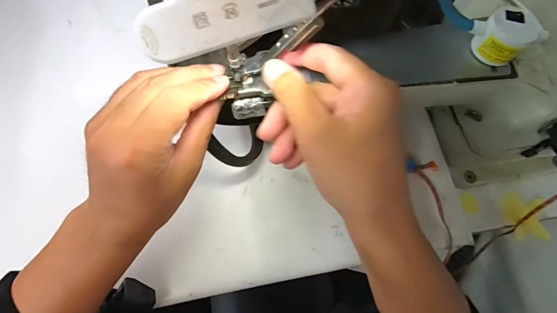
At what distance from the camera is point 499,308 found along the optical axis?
57.8 centimetres

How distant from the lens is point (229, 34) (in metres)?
0.139

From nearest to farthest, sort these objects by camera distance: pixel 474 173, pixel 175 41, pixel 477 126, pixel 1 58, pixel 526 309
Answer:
pixel 175 41 < pixel 477 126 < pixel 474 173 < pixel 1 58 < pixel 526 309

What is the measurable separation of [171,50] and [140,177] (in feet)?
0.301

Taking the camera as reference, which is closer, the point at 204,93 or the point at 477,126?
the point at 204,93

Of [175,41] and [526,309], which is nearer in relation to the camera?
[175,41]

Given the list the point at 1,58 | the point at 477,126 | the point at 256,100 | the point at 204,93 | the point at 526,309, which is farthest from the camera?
the point at 526,309

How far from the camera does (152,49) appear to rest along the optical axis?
0.137m

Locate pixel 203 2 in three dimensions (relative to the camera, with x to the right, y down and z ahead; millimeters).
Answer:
(-30, -63, 131)

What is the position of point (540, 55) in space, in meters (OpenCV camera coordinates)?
(0.221, -0.085, 0.256)

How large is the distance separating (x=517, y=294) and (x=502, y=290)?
0.032 meters

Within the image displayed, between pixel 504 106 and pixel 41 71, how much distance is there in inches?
20.53

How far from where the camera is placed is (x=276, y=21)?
0.140m

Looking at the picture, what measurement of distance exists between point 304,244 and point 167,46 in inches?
10.00

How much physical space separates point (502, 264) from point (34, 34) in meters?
0.832

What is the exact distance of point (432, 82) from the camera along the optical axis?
255 mm

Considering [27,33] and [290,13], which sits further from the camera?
[27,33]

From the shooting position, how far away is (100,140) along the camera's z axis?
193mm

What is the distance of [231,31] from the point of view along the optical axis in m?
0.138

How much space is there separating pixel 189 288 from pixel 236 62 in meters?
0.228

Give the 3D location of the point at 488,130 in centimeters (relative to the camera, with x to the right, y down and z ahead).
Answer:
(20.8, -2.6, 30.4)

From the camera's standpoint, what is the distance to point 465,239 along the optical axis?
341 mm

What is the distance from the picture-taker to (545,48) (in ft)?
0.832
